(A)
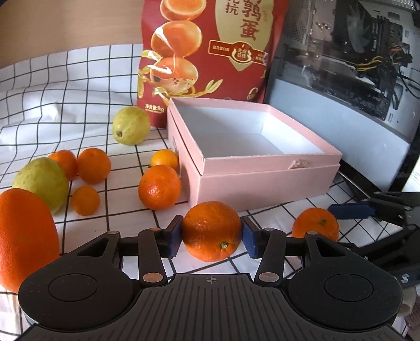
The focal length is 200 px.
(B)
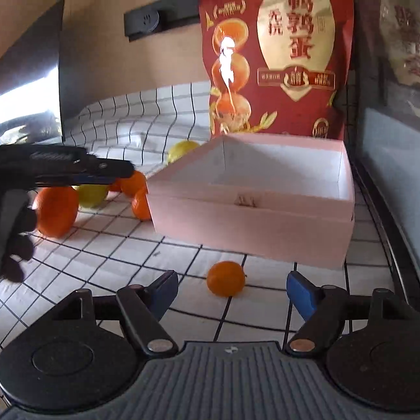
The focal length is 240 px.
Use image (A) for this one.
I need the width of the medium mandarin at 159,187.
41 millimetres
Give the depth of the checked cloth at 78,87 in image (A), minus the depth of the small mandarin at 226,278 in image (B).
126 millimetres
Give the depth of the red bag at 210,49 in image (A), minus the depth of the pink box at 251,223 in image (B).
78 millimetres
